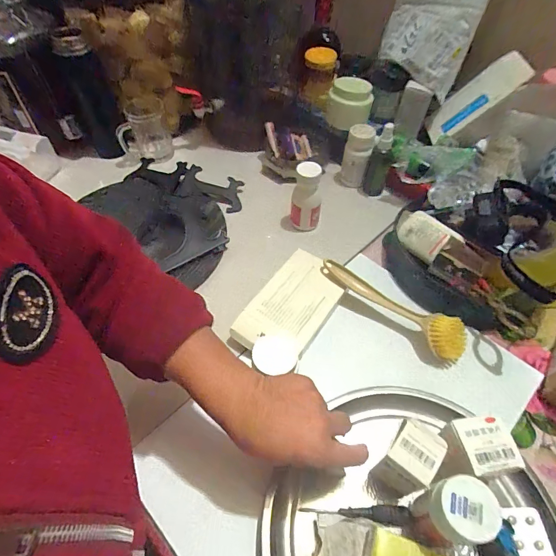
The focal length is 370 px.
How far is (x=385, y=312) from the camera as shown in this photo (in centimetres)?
52.5

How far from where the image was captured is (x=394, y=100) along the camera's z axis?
2.257 feet

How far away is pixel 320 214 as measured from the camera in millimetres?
604

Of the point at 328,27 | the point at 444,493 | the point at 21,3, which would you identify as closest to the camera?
the point at 444,493

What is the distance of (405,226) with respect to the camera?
566mm

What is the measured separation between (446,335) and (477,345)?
0.238 feet

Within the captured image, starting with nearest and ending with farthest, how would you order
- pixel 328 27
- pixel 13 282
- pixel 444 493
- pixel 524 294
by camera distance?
pixel 13 282 → pixel 444 493 → pixel 524 294 → pixel 328 27

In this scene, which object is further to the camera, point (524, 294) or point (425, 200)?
point (425, 200)

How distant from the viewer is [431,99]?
670 millimetres

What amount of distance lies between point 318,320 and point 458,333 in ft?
0.581

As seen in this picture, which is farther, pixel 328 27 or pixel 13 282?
pixel 328 27

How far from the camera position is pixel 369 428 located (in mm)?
435

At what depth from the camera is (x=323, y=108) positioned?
69.5cm

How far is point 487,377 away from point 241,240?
1.354 ft

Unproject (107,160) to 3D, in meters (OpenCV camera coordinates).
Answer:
(-0.335, -0.230, 0.727)

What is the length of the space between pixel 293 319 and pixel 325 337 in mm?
71

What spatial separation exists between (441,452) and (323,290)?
24.4 cm

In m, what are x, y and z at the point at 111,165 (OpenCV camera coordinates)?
(-0.328, -0.222, 0.728)

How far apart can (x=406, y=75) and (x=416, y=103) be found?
0.164 ft

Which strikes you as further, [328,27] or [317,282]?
[328,27]

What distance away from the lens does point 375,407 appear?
1.451 ft

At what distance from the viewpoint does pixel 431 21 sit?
0.644 metres

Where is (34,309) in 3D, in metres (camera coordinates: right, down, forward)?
(-0.116, 0.015, 0.176)
